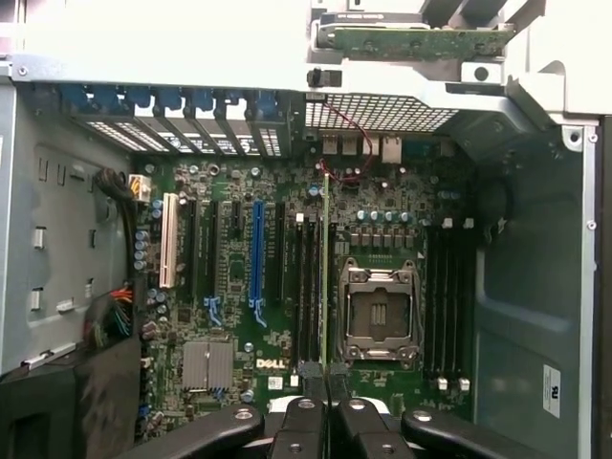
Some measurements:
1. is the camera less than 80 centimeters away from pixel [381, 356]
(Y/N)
Y.
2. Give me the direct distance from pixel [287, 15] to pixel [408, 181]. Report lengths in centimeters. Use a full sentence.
Going straight from pixel [287, 15] to pixel [408, 181] covers 20.9 centimeters.
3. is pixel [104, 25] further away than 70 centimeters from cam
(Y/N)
N.
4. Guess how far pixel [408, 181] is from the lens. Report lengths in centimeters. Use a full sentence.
Relative to the camera, pixel [408, 181] sits at a depth of 36.0 centimeters.
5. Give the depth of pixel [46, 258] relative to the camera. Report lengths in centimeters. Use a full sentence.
Pixel [46, 258] lies at roughly 24.1 centimeters from the camera.
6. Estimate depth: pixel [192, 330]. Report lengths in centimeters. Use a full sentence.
In camera coordinates, pixel [192, 330] has a depth of 35.2 centimeters.
